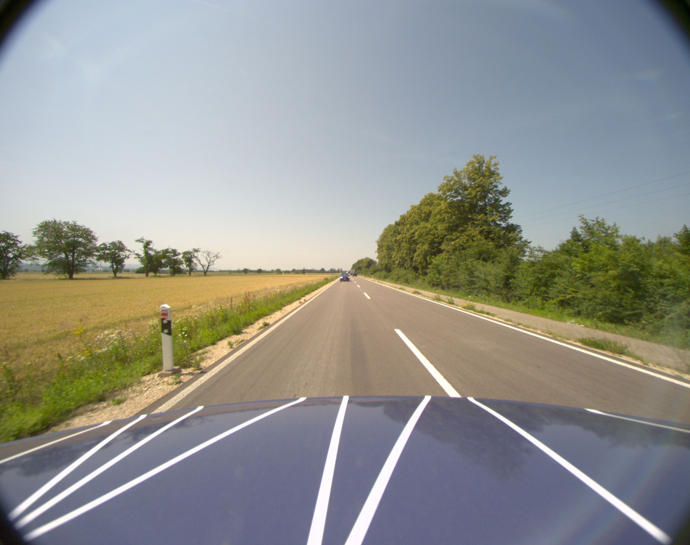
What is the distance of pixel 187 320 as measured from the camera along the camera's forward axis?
9653 millimetres

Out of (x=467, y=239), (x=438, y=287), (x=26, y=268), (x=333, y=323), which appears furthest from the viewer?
(x=26, y=268)

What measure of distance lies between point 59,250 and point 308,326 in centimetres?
8657

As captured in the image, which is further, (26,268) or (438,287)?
(26,268)

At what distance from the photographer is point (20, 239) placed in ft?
192

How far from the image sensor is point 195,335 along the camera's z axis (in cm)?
691

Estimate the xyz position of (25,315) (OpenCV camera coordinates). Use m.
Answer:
(-14.10, 1.76, 10.66)

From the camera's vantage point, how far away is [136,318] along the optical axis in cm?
953

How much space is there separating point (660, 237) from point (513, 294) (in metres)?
53.1

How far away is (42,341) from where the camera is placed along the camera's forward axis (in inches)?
276

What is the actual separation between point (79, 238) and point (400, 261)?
258ft

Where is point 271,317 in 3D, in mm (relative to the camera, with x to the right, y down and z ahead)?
(-3085, 1733, 10014)

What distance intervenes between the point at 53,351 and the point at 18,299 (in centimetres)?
1823

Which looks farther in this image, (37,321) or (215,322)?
(37,321)

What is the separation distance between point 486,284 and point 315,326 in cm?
1351

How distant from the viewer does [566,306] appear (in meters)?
10.9

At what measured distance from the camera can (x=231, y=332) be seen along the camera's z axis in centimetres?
671

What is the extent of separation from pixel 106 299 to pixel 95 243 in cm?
7138

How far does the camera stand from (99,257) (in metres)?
63.5

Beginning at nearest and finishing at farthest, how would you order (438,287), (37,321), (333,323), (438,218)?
(333,323) → (37,321) → (438,287) → (438,218)

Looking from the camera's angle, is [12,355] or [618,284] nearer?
[12,355]

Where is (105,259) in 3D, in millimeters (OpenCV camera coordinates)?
(-65302, -4149, 65570)

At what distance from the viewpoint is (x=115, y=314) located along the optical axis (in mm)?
10759
